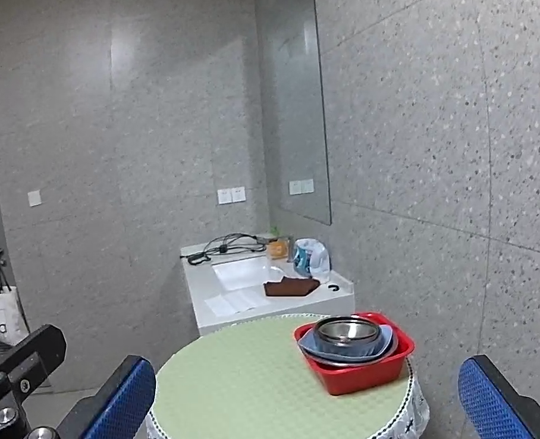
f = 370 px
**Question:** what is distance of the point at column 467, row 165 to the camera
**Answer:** 2 feet.

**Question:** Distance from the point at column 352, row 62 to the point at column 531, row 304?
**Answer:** 3 feet.

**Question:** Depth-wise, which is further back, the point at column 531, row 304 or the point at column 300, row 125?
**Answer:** The point at column 300, row 125.

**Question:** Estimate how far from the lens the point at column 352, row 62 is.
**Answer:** 4 feet.

